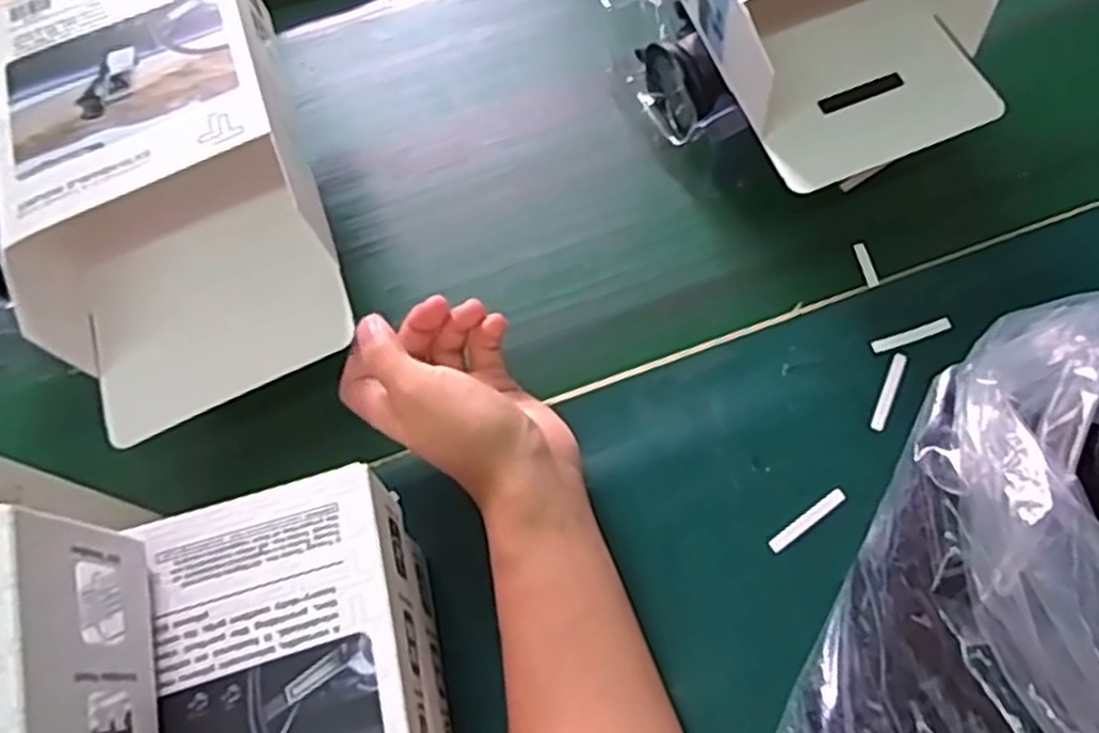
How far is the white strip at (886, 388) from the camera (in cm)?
44.4
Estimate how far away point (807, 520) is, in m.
0.41
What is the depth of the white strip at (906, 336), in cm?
45.8
